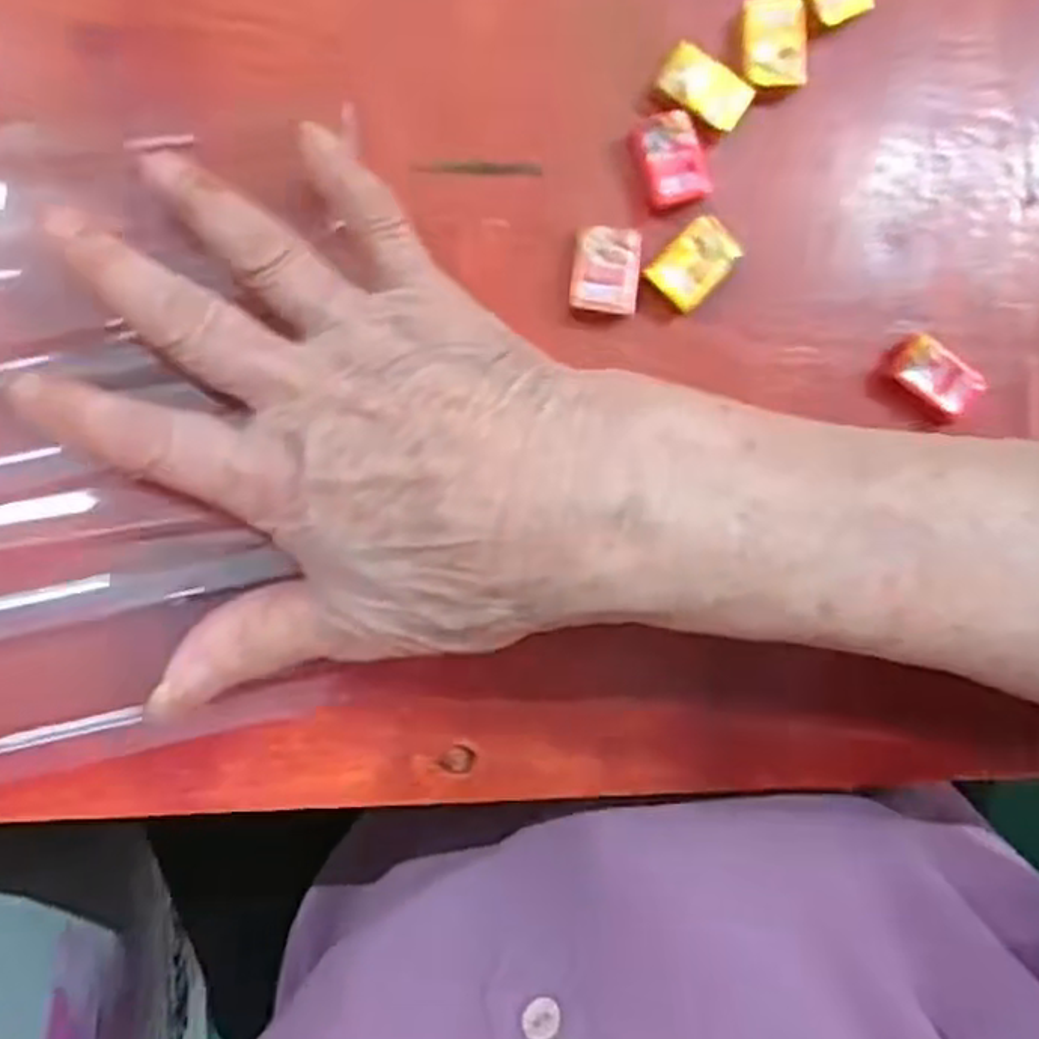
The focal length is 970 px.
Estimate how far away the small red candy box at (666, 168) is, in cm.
27.9
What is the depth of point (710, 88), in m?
0.277
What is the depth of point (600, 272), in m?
0.276
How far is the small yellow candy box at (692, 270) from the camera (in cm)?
28.0
